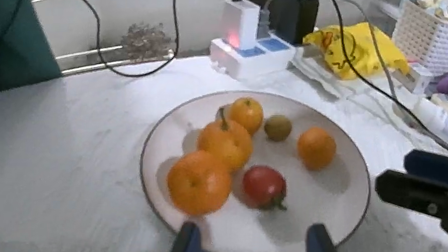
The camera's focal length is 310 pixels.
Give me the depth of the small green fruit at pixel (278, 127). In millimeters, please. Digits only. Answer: 274
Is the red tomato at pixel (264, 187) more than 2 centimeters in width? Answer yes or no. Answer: yes
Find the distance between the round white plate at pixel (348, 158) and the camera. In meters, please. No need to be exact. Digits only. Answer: 0.26
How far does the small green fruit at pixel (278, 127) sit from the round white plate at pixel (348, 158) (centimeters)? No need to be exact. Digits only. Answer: 7
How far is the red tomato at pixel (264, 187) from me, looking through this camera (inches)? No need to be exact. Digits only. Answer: 8
